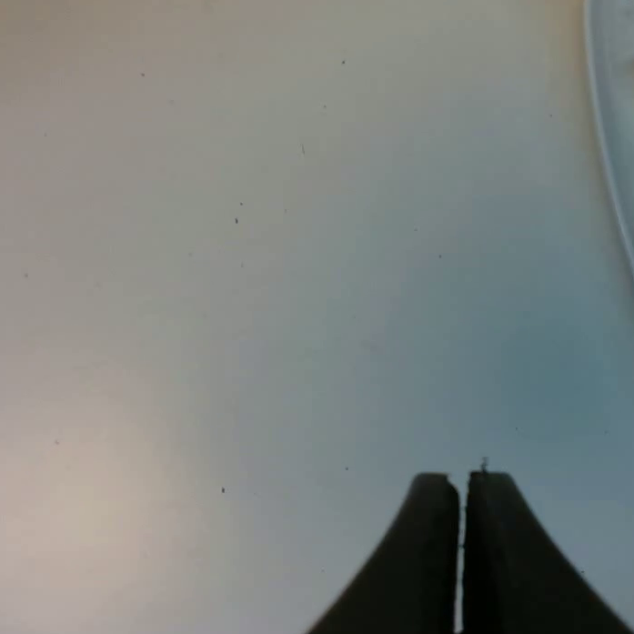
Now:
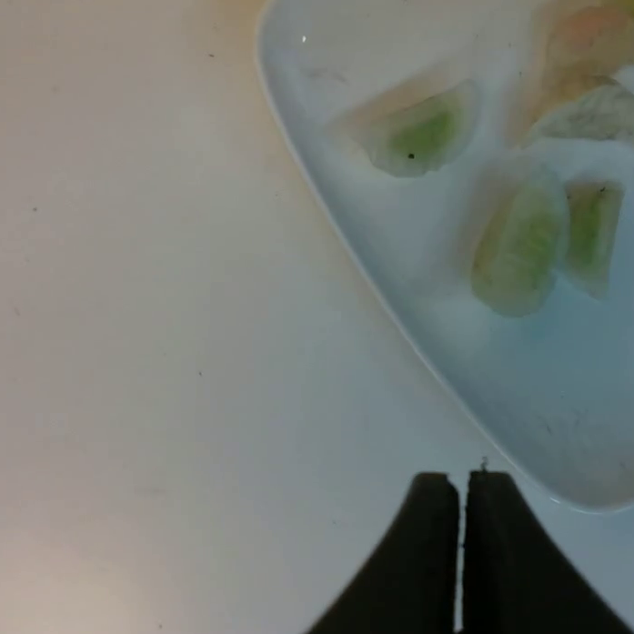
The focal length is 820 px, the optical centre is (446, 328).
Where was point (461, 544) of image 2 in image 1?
on the gripper
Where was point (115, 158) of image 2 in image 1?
[428, 36]
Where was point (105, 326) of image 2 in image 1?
[378, 185]
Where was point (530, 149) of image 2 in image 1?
out of view
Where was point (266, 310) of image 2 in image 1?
[518, 217]
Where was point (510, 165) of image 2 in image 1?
out of view
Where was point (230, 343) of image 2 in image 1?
[479, 236]
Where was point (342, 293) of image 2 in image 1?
[587, 222]
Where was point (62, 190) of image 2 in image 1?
[376, 50]
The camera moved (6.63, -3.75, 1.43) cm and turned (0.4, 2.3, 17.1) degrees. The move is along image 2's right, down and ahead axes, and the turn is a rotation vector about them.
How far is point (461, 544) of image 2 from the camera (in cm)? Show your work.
Same point in image 1: it moves with the camera, so can't triangulate
Estimated depth ≈ 10.0 cm
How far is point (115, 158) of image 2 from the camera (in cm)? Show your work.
Same point in image 1: (428, 36)
Lens distortion: small
Corrected for the turn = (428, 36) rotated by (-0.4, -2.3, -17.1) degrees = (311, 64)
Parallax in x = 311 - 115 = 196 px
Pixels from centre = 311 - 446 = -135 px
Depth = (focal length * move right - pixels from centre * move ahead) / parallax = (820 * 6.63 - (-135) * 1.43) / 196 = (5436.6 - (-193.05)) / 196 = 5629.65 / 196 = 28.7 cm
